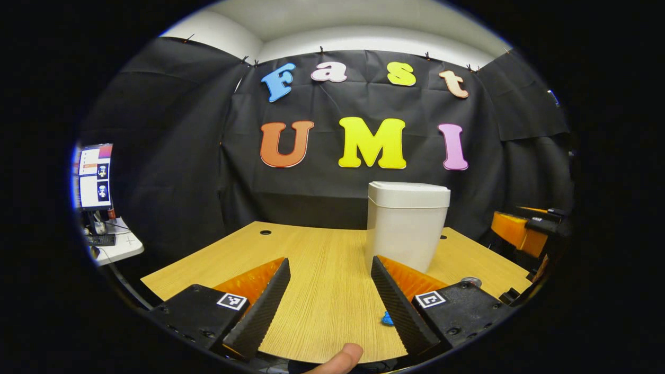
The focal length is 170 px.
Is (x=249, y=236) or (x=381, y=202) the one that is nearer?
(x=381, y=202)

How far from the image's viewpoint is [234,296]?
0.064 meters

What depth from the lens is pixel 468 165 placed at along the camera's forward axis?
720 millimetres

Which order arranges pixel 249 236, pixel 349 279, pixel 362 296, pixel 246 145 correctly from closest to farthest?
pixel 362 296
pixel 349 279
pixel 249 236
pixel 246 145

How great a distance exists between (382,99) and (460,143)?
0.535m

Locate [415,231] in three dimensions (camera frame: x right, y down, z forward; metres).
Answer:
(0.195, 0.118, 0.350)

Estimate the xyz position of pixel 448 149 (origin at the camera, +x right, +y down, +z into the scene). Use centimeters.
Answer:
(63.9, -23.8, 76.1)

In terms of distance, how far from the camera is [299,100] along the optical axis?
0.872 metres

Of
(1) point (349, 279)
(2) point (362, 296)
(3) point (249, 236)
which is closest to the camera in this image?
(2) point (362, 296)

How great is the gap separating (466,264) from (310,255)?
53.3 centimetres

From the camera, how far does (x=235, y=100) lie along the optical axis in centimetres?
82.1

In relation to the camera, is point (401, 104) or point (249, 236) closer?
point (249, 236)

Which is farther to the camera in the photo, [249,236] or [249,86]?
[249,86]

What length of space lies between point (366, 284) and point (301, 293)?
17.0 cm

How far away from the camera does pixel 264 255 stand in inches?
19.54

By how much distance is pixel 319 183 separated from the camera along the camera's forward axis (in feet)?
2.813

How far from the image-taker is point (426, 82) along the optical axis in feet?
2.549

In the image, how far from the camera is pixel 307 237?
0.687 meters

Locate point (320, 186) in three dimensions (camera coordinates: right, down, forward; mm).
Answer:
(-59, -5, 857)

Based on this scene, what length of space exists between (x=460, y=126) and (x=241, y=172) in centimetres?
127.7

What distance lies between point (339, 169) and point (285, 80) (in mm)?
770

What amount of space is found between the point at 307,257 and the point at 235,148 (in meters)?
0.768

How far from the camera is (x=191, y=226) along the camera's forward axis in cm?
63.6
